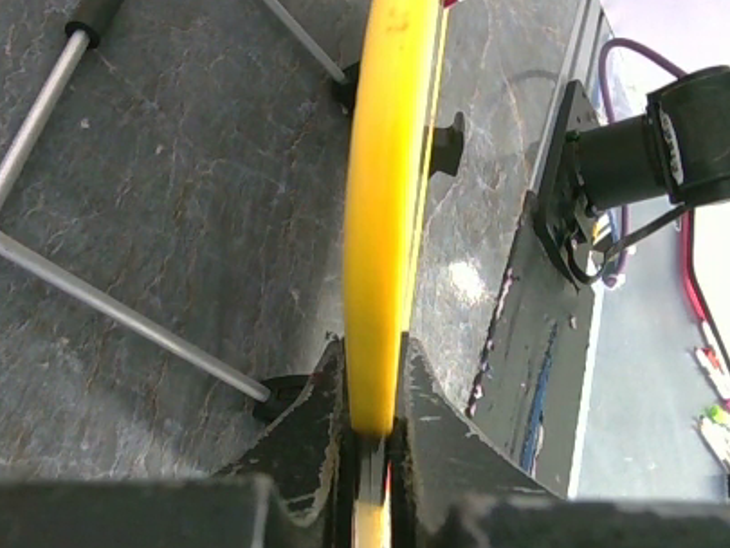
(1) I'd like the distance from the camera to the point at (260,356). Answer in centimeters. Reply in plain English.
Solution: The distance between the lens and the point at (260,356) is 24.6cm.
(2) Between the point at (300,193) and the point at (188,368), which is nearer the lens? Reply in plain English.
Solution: Comparing the point at (188,368) and the point at (300,193), the smaller distance from the camera belongs to the point at (188,368).
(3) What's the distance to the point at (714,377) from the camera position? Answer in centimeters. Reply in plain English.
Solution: The distance from the camera to the point at (714,377) comes out to 82.4cm.
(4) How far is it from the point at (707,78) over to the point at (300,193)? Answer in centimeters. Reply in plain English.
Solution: The distance from the point at (707,78) to the point at (300,193) is 30.8cm.
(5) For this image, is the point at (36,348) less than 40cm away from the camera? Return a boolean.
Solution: true
